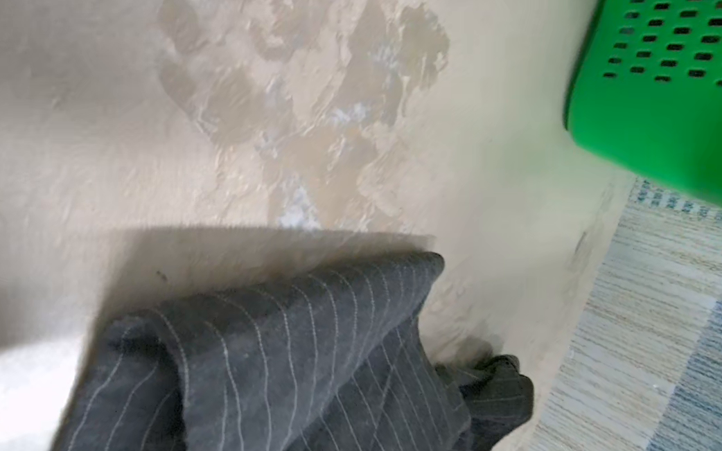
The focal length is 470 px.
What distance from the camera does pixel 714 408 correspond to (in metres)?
0.600

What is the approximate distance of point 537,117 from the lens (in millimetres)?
293

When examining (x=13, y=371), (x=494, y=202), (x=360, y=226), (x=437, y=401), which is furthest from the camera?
(x=494, y=202)

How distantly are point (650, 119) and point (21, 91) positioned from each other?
11.68 inches

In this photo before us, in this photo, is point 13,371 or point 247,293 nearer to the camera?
point 13,371

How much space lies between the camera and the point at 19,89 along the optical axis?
0.247 ft

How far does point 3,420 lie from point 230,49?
9.9cm

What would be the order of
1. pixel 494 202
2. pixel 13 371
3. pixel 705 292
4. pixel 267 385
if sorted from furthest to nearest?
1. pixel 705 292
2. pixel 494 202
3. pixel 267 385
4. pixel 13 371

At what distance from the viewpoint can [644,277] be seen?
626 millimetres

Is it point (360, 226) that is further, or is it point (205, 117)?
point (360, 226)

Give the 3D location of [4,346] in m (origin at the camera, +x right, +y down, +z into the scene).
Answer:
(-0.077, 0.025, 0.086)

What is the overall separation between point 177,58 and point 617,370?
66.9 centimetres

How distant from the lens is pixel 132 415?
111 mm

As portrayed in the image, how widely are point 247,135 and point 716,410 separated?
2.135 feet

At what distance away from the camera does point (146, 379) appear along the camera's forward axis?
11.1 centimetres

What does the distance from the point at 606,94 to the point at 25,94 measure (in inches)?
11.69

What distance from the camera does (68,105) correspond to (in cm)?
8.4

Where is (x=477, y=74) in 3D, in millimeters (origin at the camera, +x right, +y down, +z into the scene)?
(46, -60, 218)

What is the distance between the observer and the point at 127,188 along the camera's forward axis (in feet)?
0.325

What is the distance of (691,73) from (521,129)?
7.6 centimetres

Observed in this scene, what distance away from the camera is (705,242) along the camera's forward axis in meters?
0.598

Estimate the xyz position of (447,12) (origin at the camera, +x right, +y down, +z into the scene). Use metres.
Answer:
(0.029, -0.073, 0.185)

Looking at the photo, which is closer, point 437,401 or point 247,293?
point 247,293
